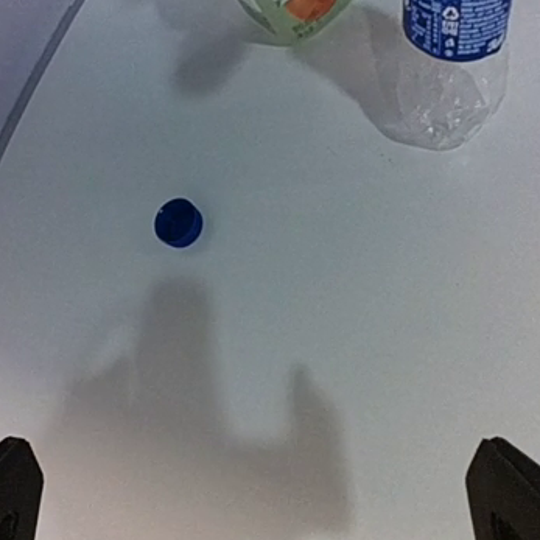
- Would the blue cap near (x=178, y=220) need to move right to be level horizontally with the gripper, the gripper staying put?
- yep
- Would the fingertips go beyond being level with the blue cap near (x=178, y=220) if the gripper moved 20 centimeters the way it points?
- nope
